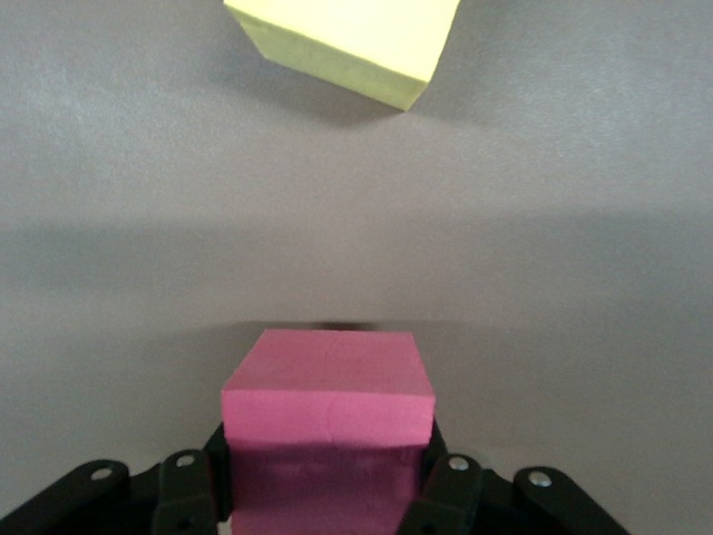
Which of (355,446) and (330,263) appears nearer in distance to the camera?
(355,446)

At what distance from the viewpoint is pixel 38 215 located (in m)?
0.193

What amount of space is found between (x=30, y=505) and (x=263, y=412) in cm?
5.4

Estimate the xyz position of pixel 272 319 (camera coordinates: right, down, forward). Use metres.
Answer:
(-0.041, 0.022, 0.205)

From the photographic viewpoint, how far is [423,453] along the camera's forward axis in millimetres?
124

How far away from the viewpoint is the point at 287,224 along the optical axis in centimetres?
19.5

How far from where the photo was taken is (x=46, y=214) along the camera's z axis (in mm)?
193

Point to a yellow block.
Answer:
[347, 39]

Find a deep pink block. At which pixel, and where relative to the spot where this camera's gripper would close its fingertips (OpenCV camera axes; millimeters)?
(330, 390), offset (2, -29, -44)

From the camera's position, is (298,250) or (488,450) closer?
(298,250)

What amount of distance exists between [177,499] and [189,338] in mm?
122

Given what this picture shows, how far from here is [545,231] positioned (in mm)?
197

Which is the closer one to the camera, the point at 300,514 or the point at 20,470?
the point at 300,514

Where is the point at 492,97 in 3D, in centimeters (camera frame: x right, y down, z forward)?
(5.7, -7.5, 18.4)

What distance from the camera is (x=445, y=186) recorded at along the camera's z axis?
192 millimetres

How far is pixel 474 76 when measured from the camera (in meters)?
0.182

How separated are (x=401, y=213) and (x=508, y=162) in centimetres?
5.2

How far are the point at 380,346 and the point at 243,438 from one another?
58 millimetres

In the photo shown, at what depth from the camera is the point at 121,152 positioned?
0.614 ft
